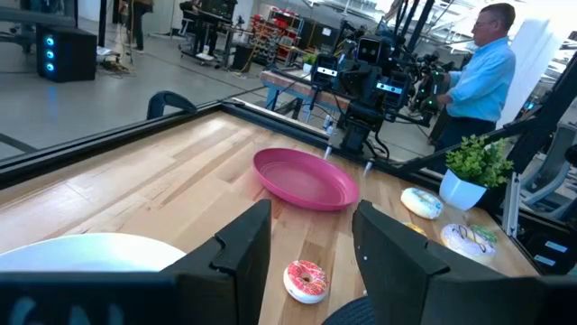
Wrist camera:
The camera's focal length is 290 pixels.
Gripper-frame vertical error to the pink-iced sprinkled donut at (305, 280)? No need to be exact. Down 7 inches.
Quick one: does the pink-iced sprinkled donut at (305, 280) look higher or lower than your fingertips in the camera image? Lower.
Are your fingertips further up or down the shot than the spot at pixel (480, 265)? Up.
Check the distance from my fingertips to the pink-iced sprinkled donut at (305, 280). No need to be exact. 9 inches.
